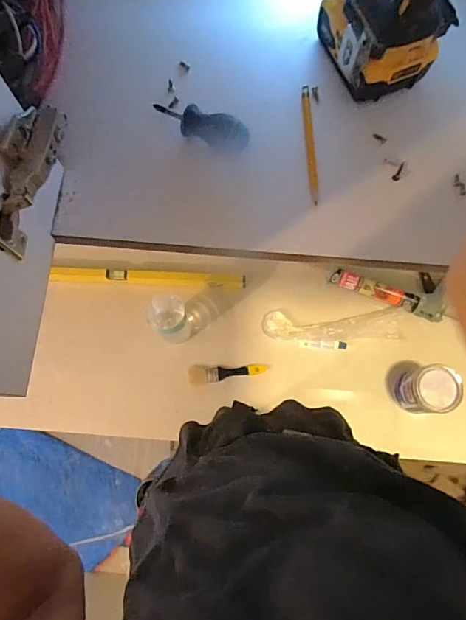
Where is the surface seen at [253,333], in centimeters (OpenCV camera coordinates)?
(5.0, 5.7, 100.3)

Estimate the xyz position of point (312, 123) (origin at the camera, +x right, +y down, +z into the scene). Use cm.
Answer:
(8.3, -19.5, 44.1)

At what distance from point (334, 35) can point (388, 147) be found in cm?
12.5

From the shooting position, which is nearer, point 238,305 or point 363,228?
point 363,228

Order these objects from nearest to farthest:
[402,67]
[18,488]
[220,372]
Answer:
[402,67] → [220,372] → [18,488]

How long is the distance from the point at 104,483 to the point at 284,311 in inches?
46.60

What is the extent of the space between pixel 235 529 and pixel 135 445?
5.170 feet

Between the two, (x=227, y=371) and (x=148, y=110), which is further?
(x=227, y=371)

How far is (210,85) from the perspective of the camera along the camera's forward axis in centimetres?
44.9

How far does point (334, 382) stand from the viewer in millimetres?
981

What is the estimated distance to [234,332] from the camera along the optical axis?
1003mm

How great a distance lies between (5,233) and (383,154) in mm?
361

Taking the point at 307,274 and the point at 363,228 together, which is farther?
the point at 307,274

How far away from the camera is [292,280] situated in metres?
1.02

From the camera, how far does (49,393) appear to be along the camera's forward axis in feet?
3.22

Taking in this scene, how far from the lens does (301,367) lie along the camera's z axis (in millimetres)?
986

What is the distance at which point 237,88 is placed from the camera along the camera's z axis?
44.9 cm

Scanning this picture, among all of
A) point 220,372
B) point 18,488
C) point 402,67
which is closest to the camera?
point 402,67

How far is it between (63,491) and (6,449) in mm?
295

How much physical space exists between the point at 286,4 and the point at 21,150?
35.1 centimetres

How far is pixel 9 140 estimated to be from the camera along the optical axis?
1.044 ft

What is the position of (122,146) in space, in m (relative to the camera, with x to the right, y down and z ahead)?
(-0.111, -0.165, 0.429)

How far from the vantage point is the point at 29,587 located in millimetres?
264
